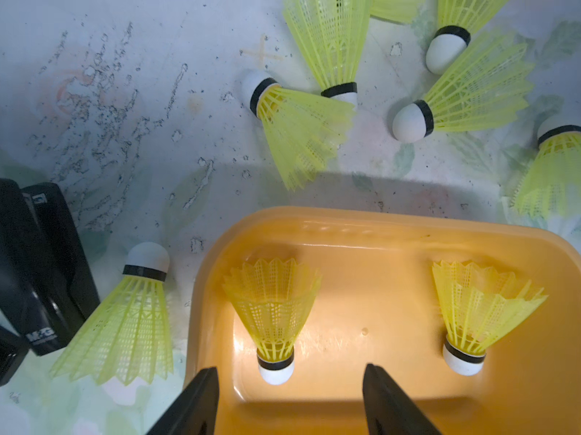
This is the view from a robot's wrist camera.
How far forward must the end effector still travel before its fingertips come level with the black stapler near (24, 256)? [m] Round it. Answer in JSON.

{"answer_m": 0.06}

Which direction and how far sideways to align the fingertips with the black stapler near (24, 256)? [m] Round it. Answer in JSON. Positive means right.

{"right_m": -0.15}

